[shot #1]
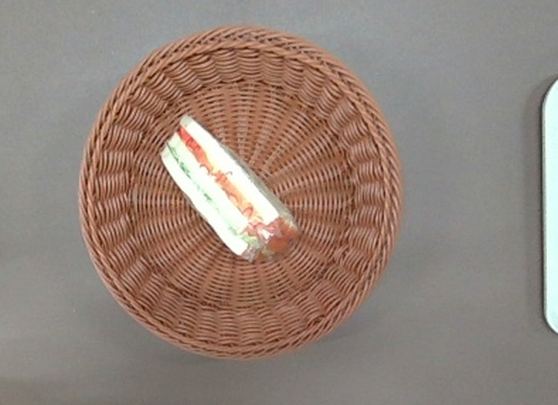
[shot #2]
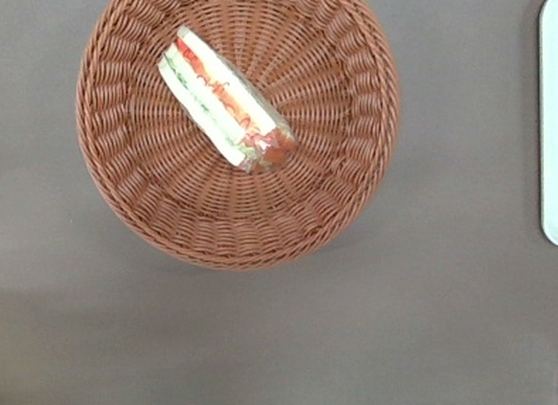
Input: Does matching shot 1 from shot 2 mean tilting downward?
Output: no
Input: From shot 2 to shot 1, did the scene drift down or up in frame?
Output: down
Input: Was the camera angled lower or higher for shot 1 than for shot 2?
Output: higher
